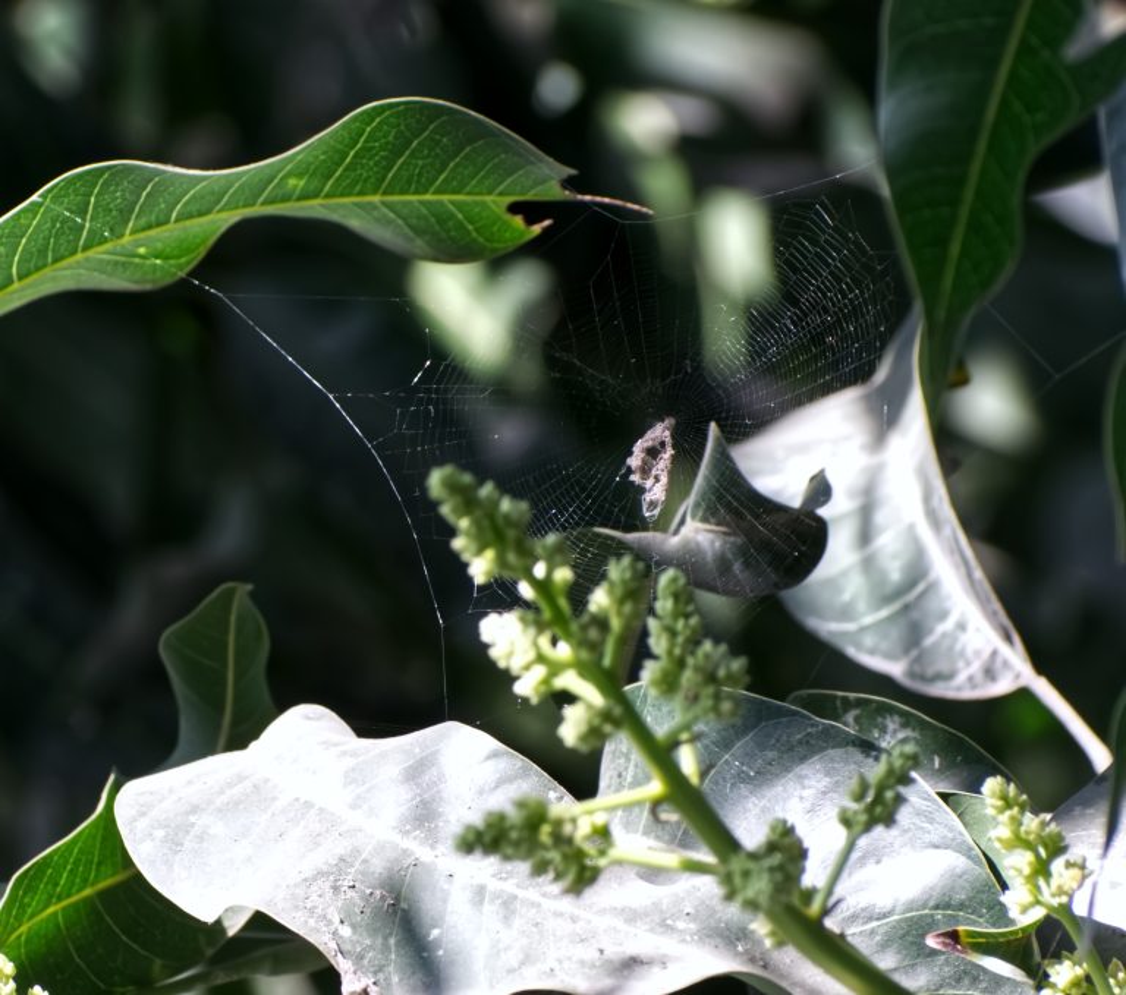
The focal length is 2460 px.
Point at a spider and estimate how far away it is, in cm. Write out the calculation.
Position in the image: (653, 466)
Edges: (647, 518), (660, 421)
Size in pixels = √((660 − 647)² + (518 − 421)²) = 98 px
Real size ≈ 2.3 cm
Distance from the camera = focal length × real size ÷ size in pixels = 2460 × 2.3 ÷ 98 = 57.7 cm
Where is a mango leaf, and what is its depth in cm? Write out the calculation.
Position in the image: (895, 545)
Edges: (815, 405), (1093, 765)
Size in pixels = √((1093 − 815)² + (765 − 405)²) = 455 px
Real size ≈ 10.5 cm
Distance from the camera = focal length × real size ÷ size in pixels = 2460 × 10.5 ÷ 455 = 56.8 cm
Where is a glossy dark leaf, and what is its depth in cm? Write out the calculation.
Position in the image: (219, 674)
Edges: (210, 755), (226, 583)
Size in pixels = √((226 − 210)² + (755 − 583)²) = 173 px
Real size ≈ 3.7 cm
Distance from the camera = focal length × real size ÷ size in pixels = 2460 × 3.7 ÷ 173 = 52.6 cm
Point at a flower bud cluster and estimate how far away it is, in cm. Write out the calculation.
Position in the image: (689, 657)
Edges: (659, 578), (717, 718)
Size in pixels = √((717 − 659)² + (718 − 578)²) = 152 px
Real size ≈ 2.4 cm
Distance from the camera = focal length × real size ÷ size in pixels = 2460 × 2.4 ÷ 152 = 38.8 cm
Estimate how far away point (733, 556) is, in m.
0.489
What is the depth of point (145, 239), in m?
0.478
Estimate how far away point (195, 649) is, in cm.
52.3
